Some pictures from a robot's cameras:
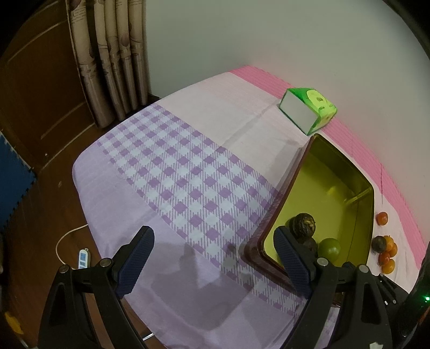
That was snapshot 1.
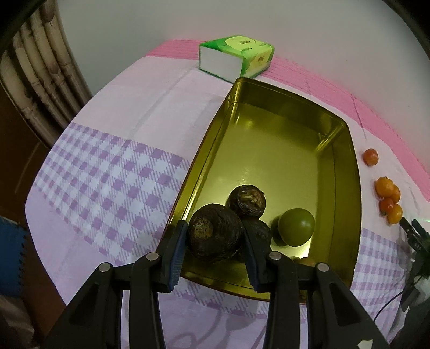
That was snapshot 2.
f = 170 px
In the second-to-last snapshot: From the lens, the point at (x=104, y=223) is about 17 cm away.
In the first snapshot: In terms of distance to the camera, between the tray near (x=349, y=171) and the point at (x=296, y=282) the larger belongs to the tray near (x=349, y=171).
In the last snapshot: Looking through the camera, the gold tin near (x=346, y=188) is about 16 cm away.
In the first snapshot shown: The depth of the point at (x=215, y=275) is 17 cm.
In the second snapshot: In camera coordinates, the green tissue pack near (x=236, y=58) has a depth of 21 cm.
